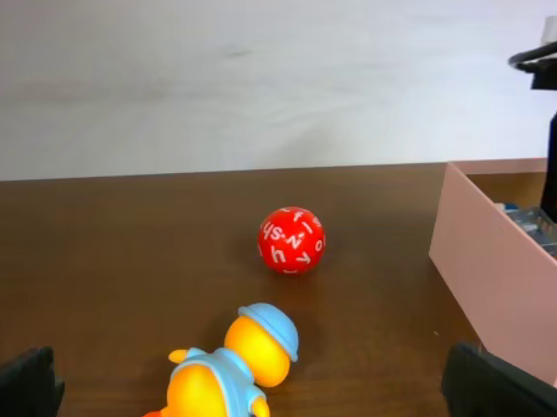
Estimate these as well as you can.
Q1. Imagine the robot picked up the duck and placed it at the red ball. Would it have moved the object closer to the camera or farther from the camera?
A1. Farther

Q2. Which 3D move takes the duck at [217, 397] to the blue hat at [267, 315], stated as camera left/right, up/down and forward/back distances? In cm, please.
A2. 3.1 centimeters to the right, 3.7 centimeters up and 5.0 centimeters forward

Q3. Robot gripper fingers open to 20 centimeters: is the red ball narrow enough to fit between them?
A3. Yes

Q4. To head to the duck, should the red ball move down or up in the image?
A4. Down

